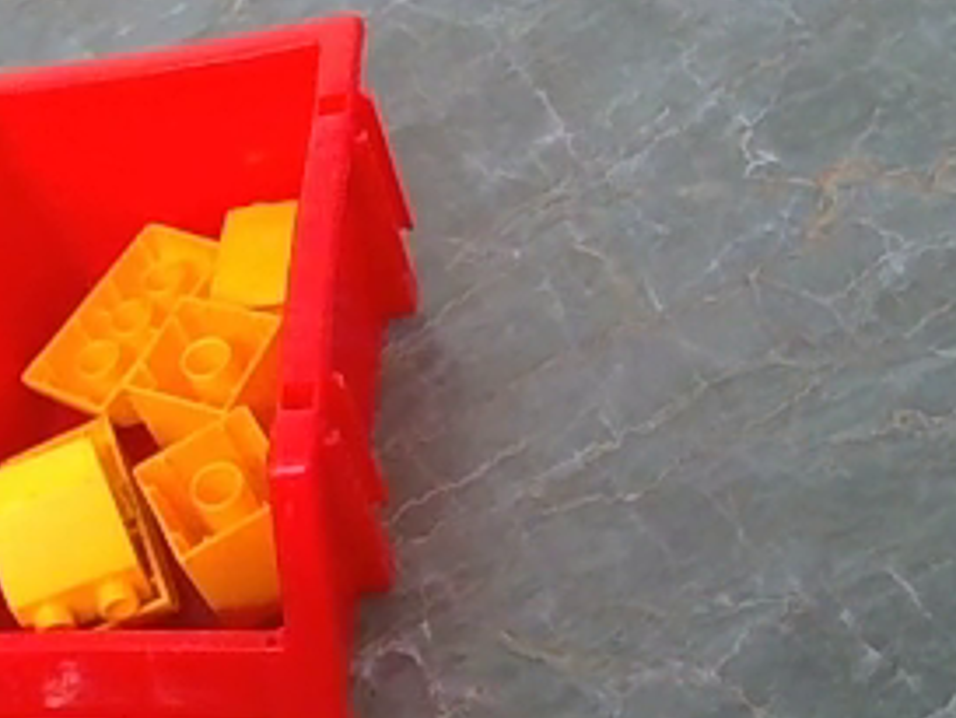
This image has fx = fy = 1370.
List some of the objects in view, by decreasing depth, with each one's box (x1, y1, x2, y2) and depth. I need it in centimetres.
1. yellow toy block: [25, 224, 217, 424], 38.5 cm
2. yellow toy block: [210, 200, 298, 308], 37.1 cm
3. yellow toy block: [130, 301, 280, 448], 35.2 cm
4. yellow toy block: [137, 406, 280, 623], 32.7 cm

